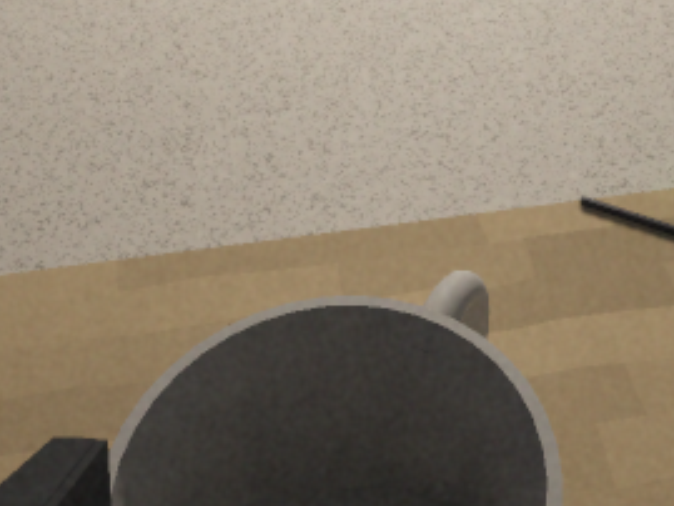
**Let me know how far beyond point (429, 356) point (655, 291) sits along the viewing direction.**
About 9.6 cm

**Let me know how far beyond point (309, 349) point (577, 447) sits along the viewing direction.**
About 5.1 cm

**Let me know how far beyond point (284, 249) point (76, 8) sits along the viewing direction.**
About 14.9 cm

